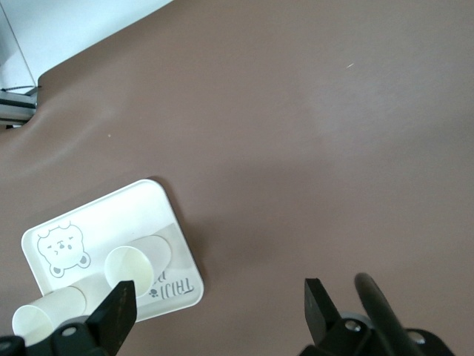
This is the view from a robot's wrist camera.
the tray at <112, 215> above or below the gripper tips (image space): Above
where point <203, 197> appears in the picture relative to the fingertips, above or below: Above
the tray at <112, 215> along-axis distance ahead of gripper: 0.320 m
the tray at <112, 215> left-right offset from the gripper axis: Left 0.201 m
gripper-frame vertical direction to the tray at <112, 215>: Down
